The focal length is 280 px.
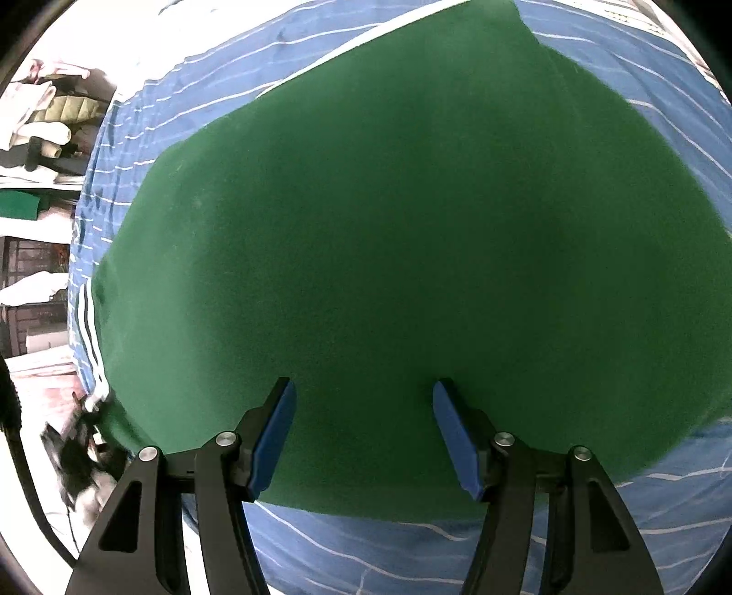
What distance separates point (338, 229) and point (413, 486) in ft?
0.487

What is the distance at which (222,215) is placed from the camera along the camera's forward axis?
15.6 centimetres

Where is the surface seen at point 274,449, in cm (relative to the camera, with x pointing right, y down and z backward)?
(-3.3, 4.9, -8.7)

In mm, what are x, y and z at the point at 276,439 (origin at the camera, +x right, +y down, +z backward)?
(-33, 46, -91)

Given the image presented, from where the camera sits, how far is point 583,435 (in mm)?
116

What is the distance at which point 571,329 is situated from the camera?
11.8cm

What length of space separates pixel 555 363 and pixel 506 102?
14.7 cm

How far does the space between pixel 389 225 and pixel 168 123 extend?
0.382 meters

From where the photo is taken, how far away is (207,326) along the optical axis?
16.3cm

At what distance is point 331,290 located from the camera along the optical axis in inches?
5.61

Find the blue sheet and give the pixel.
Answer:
(412,554)

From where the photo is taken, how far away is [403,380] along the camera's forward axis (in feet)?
0.450

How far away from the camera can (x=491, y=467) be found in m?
0.069

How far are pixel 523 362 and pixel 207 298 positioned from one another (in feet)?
0.616

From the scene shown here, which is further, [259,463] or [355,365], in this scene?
[355,365]

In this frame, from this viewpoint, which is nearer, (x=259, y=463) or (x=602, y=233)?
(x=259, y=463)

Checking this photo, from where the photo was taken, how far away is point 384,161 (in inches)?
5.23

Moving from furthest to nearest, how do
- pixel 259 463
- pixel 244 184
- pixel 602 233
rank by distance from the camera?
pixel 244 184 → pixel 602 233 → pixel 259 463
